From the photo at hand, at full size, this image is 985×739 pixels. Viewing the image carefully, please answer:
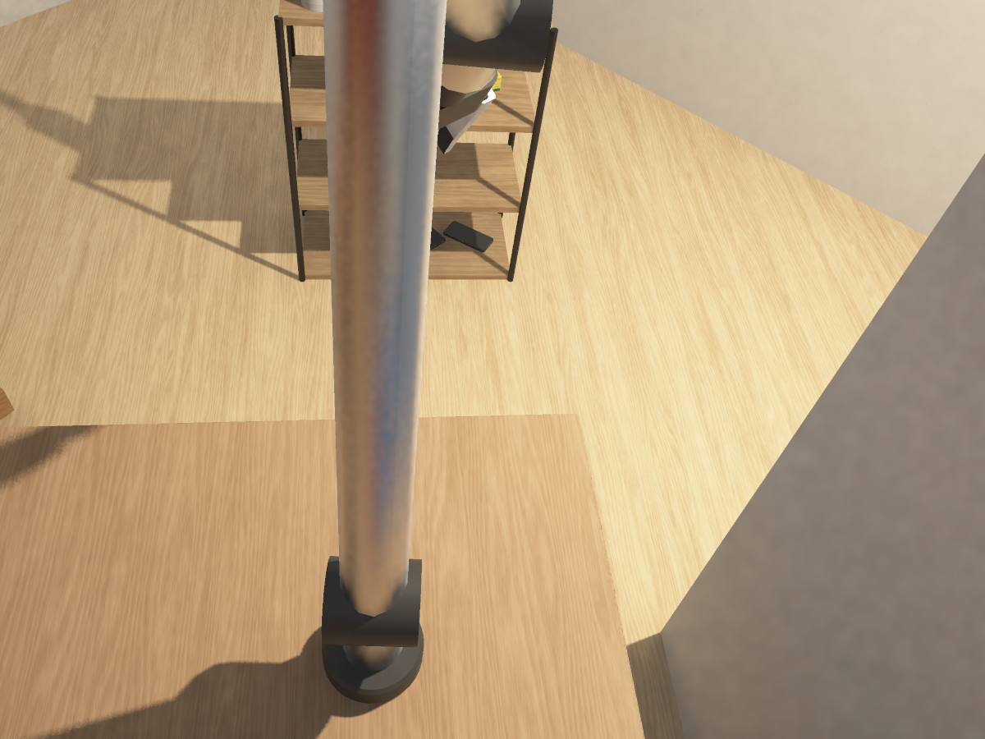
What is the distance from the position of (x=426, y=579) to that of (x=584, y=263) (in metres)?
1.749

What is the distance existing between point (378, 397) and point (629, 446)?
1.685 metres

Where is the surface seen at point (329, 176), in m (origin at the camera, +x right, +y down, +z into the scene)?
(-0.094, -0.112, 0.498)

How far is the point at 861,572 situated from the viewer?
44.58 inches

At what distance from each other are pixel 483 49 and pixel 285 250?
1.998 m

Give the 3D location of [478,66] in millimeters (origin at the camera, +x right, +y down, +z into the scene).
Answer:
(-10, -226, 641)

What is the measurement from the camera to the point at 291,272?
97.12 inches

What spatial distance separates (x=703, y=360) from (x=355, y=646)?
1764 mm

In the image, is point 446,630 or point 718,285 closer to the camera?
point 446,630

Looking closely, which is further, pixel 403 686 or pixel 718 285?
pixel 718 285

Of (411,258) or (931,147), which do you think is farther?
(931,147)

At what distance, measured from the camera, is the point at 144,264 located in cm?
242.3

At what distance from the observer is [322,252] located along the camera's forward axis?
2504mm

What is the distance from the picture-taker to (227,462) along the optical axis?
1.071m

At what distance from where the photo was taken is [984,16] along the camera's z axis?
2.407 meters

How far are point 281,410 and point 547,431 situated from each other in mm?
1182

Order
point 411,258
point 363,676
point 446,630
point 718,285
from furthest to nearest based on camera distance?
point 718,285, point 446,630, point 363,676, point 411,258

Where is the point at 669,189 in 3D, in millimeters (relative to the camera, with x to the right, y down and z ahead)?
(595, -606, 2891)

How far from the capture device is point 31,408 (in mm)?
2092

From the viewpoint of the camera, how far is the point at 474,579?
3.312 feet

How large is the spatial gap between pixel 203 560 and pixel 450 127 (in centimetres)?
56.0

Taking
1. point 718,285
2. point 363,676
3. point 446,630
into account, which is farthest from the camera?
point 718,285

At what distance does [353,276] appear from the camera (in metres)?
0.528
